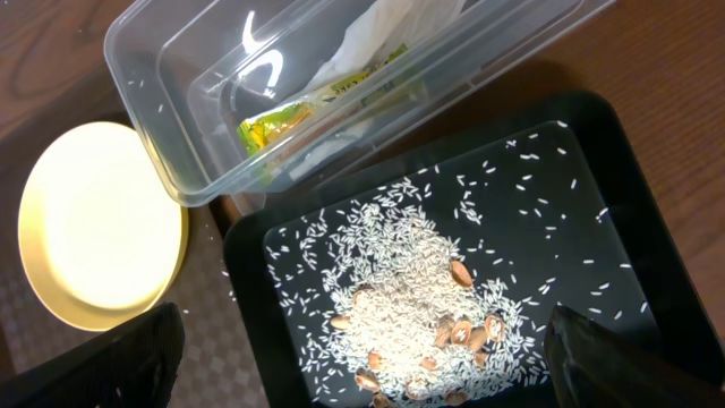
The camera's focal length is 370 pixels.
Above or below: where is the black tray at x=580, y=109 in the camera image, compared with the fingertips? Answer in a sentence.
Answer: The black tray at x=580, y=109 appears above the fingertips in the camera image.
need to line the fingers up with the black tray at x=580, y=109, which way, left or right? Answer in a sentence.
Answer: The lateral correction needed for the black tray at x=580, y=109 is to the right.
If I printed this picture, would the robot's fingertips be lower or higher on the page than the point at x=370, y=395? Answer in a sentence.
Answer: The robot's fingertips are higher in the picture.
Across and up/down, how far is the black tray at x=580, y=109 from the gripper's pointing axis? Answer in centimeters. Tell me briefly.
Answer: Move 13.6cm to the right and 3.0cm up.
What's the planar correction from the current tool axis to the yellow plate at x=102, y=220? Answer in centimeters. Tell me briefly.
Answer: The gripper should go 24.5cm to the left and 8.8cm down.
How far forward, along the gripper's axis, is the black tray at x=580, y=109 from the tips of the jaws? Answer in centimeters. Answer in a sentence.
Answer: Counting only the direction the gripper points, the black tray at x=580, y=109 is ahead of the jaw tips by 15.8cm.
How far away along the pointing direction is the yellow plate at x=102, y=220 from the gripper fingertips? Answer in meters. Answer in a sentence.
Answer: Measured along the approach axis, the fingertips are short of the yellow plate at x=102, y=220 by 0.233m.
